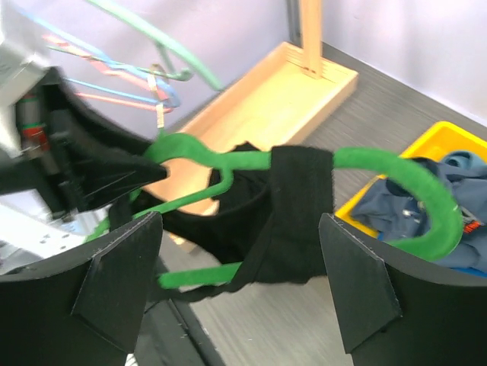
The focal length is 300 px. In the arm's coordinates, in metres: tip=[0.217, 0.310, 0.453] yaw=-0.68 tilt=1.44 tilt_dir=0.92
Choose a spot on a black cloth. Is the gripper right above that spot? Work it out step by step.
Black cloth: pixel (271, 245)
Going straight down, the gripper lands at: (253, 246)
Error right in the image ≈ 0.010 m
Error up in the image ≈ -0.002 m
Image right, in the arm's axes = (cos(yaw), sin(yaw)) = (cos(-0.68), sin(-0.68)) = (0.778, -0.629)
Image up, in the arm's axes = (-sin(yaw), cos(yaw)) = (0.629, 0.778)
Move = error right × image right + error up × image up = 0.010 × (0.778, -0.629) + (-0.002) × (0.629, 0.778) = (0.007, -0.008) m
Goal = tip + move = (0.217, 0.310) + (0.007, -0.008) = (0.224, 0.302) m
Distance to move = √(0.007² + (-0.008)²) = 0.011 m
Lined up (within 0.02 m)? 0.011 < 0.02, so yes
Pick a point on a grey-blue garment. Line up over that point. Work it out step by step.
Grey-blue garment: pixel (391, 213)
Going straight down, the gripper lands at: (253, 246)
Error right in the image ≈ 0.178 m
Error up in the image ≈ 0.162 m
Image right, in the arm's axes = (cos(yaw), sin(yaw)) = (cos(-0.68), sin(-0.68)) = (0.778, -0.629)
Image up, in the arm's axes = (-sin(yaw), cos(yaw)) = (0.629, 0.778)
Move = error right × image right + error up × image up = 0.178 × (0.778, -0.629) + 0.162 × (0.629, 0.778) = (0.240, 0.014) m
Goal = tip + move = (0.217, 0.310) + (0.240, 0.014) = (0.457, 0.324) m
Distance to move = √(0.240² + 0.014²) = 0.240 m
Lined up before the move (within 0.02 m)? 0.240 ≥ 0.02, so no
